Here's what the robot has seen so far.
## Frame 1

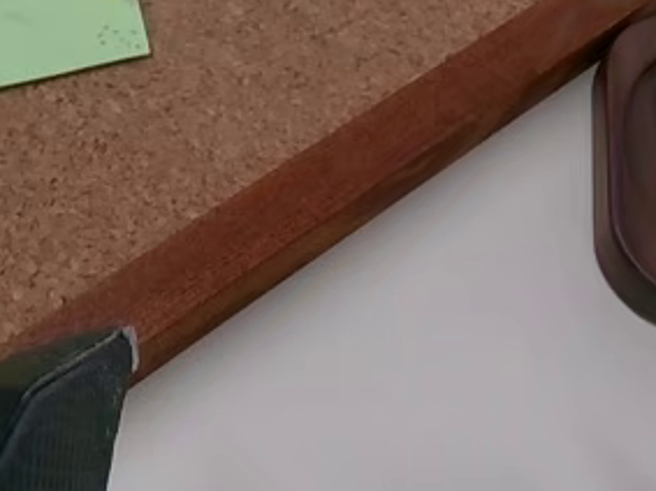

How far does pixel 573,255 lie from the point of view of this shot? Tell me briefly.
About 8.7 inches.
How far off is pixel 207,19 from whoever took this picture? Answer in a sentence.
It's about 9.1 inches away.
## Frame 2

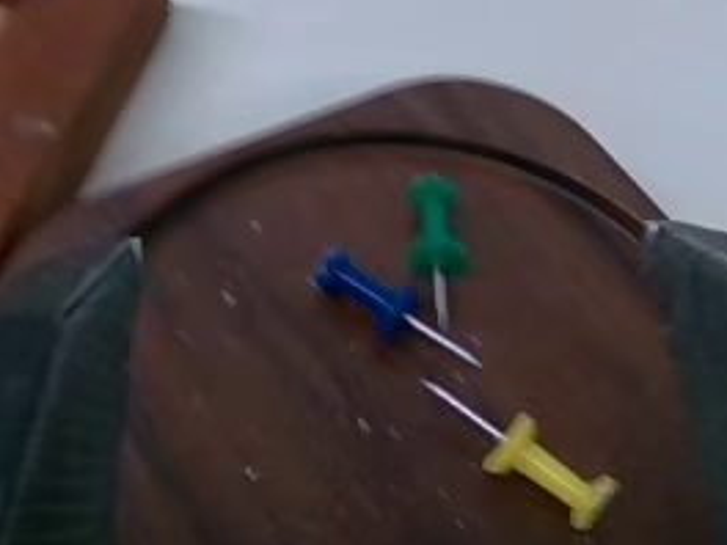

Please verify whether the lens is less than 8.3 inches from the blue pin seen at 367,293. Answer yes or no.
yes
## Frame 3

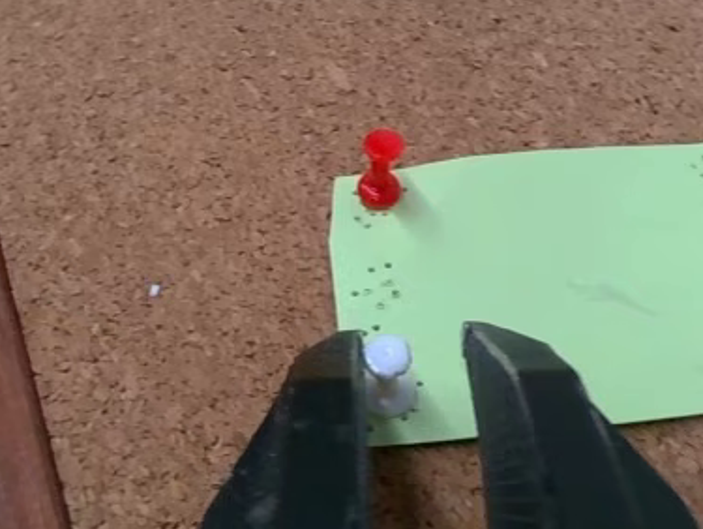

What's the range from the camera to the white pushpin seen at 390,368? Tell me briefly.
Maybe 3.7 inches.
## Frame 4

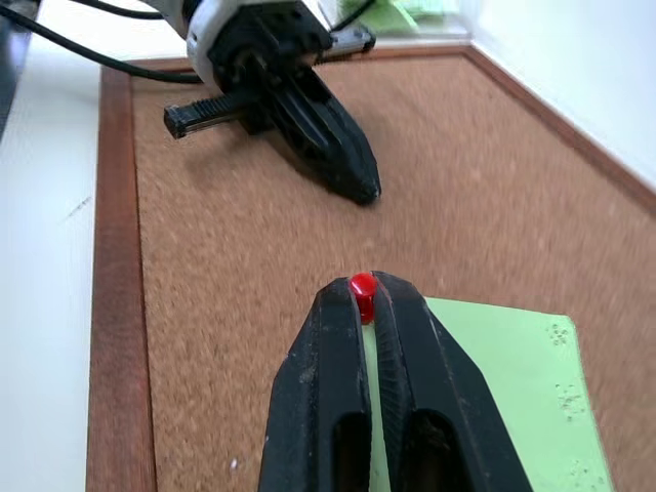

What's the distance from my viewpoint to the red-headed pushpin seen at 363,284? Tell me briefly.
3.8 inches, roughly.
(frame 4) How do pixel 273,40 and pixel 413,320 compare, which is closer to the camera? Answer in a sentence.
Pixel 413,320 is in front.
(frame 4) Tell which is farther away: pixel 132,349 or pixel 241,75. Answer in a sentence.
Pixel 241,75 is further away.
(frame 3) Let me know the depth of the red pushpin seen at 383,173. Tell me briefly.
About 4.9 inches from the camera.
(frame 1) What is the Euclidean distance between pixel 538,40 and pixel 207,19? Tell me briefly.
About 3.3 inches, straight-line.
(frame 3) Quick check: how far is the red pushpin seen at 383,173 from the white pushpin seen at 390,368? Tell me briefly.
Roughly 1.6 inches.
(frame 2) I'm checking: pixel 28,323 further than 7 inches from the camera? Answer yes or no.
no
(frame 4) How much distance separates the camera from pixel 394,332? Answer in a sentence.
I'd say 2.9 inches.
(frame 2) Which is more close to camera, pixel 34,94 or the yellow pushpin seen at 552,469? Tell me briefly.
The yellow pushpin seen at 552,469.
